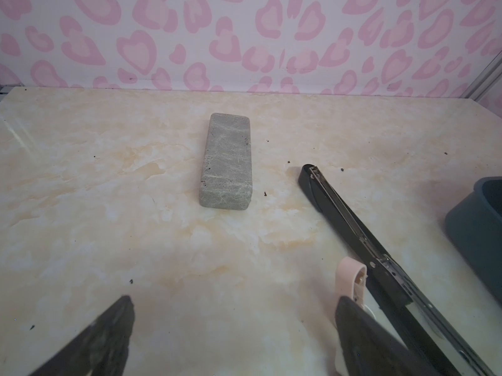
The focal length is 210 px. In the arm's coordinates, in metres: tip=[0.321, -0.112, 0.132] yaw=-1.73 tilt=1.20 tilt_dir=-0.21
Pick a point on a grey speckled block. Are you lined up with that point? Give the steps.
Grey speckled block: at (226, 179)
Spot straight below the gripper: (214, 349)
Gap right in the picture ≈ 0.006 m
Gap up in the picture ≈ 0.159 m
Picture right, in the arm's axes = (cos(yaw), sin(yaw)) = (cos(-1.73), sin(-1.73)) = (-0.159, -0.987)
Picture up, in the arm's axes = (-sin(yaw), cos(yaw)) = (0.987, -0.159)
Move = gap right × picture right + gap up × picture up = 0.006 × (-0.159, -0.987) + 0.159 × (0.987, -0.159) = (0.156, -0.031) m
New position = tip + move = (0.321, -0.112) + (0.156, -0.031) = (0.477, -0.143) m
Distance to move = √(0.156² + (-0.031)²) = 0.159 m
Lined up (within 0.02 m)? 0.159 ≥ 0.02, so no
